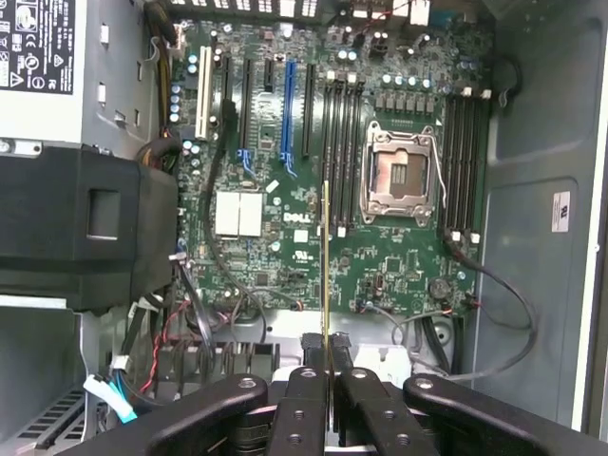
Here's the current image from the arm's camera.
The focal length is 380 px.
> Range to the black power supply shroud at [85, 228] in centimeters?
22.7 cm
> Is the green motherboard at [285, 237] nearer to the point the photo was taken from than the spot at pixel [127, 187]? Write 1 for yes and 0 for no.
0
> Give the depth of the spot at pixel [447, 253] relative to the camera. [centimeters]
38.8 cm
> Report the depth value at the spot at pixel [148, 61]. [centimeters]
32.0 cm
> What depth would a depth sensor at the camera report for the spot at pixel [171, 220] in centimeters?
33.2 cm
